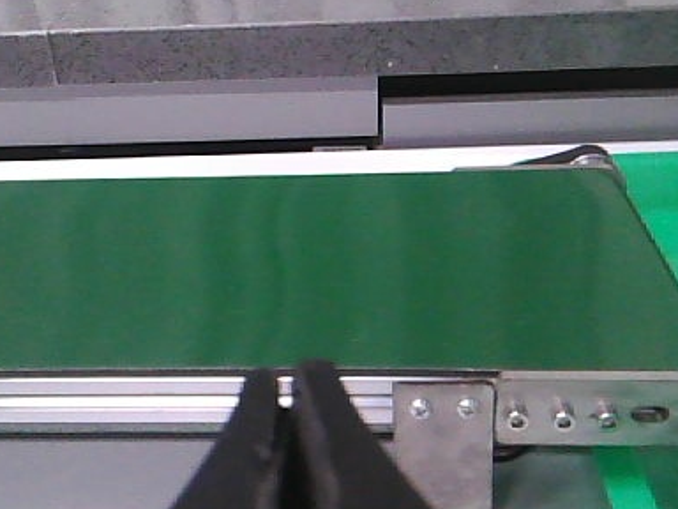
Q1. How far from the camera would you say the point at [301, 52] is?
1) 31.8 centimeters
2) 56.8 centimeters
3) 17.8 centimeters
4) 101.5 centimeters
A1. 2)

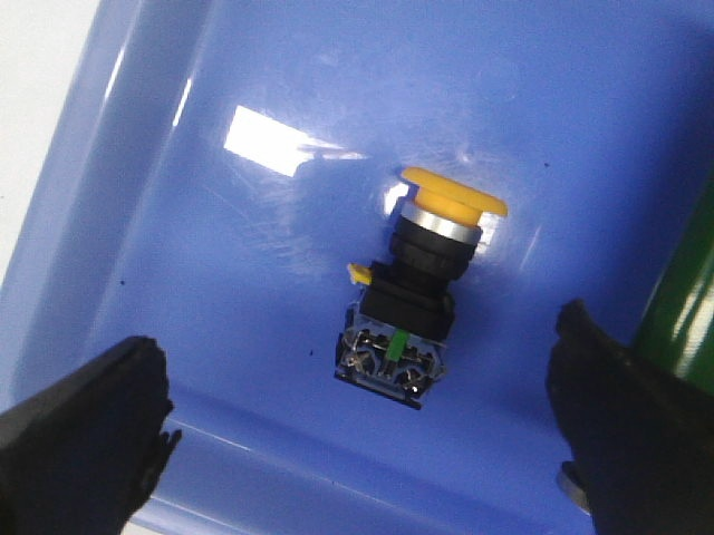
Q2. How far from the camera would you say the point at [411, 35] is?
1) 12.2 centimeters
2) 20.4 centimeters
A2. 2)

